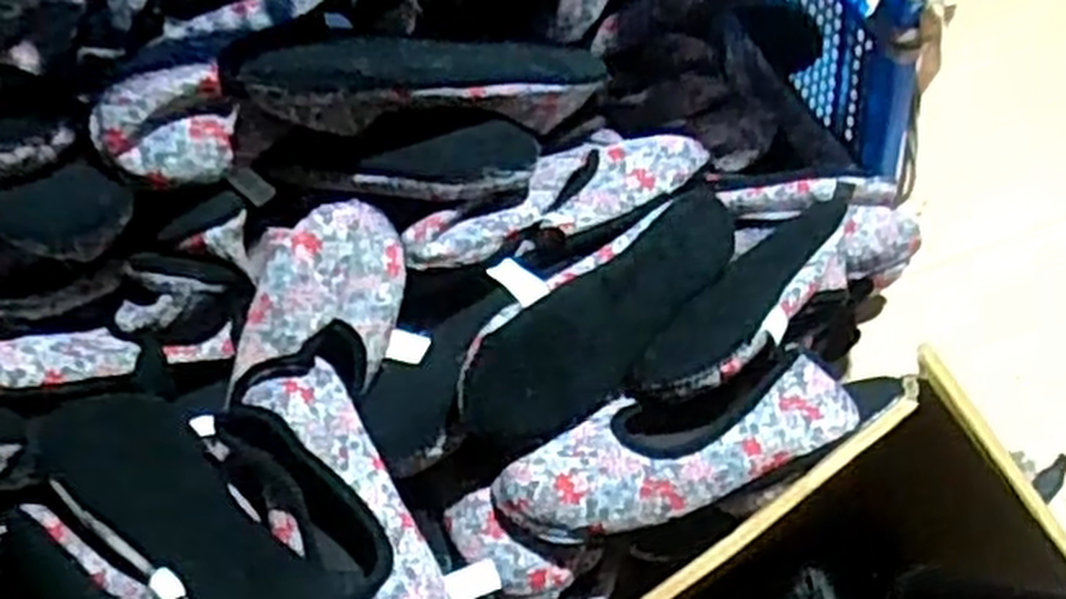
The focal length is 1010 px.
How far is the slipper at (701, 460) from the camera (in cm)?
70.1
